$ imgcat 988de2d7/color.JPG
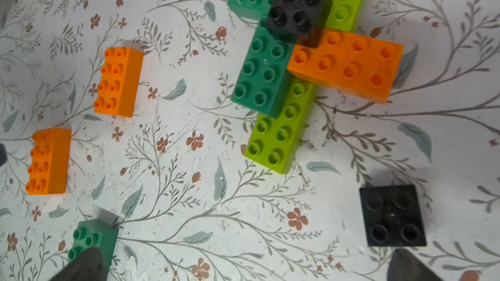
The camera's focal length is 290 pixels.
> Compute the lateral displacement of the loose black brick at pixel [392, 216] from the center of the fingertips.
Estimate: 8.5 cm right.
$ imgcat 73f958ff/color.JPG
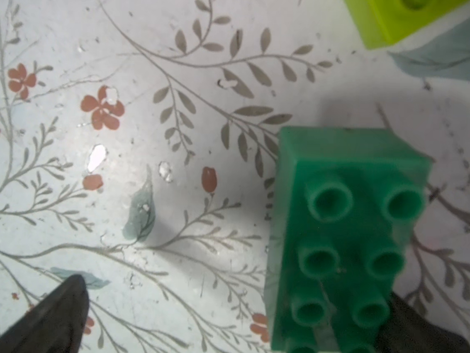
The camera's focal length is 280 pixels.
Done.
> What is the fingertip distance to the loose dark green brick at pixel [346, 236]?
About 4.7 cm.
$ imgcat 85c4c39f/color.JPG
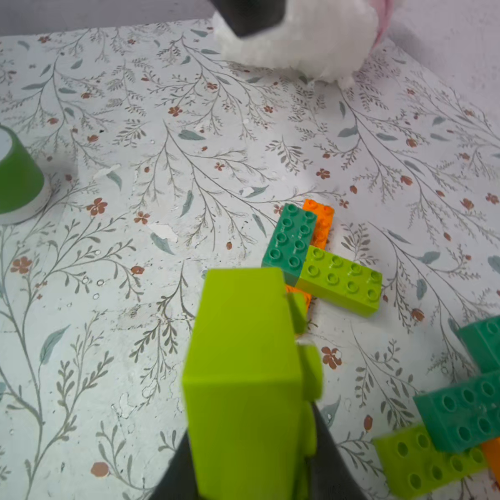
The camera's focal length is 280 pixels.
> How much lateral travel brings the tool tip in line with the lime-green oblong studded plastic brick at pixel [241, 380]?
It comes to 0.3 cm left.
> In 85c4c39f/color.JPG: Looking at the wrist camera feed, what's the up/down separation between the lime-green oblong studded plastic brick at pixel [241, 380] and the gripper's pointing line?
Nudge it 4.3 cm up.
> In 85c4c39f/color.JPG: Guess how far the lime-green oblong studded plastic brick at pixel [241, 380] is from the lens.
5.3 cm or so.
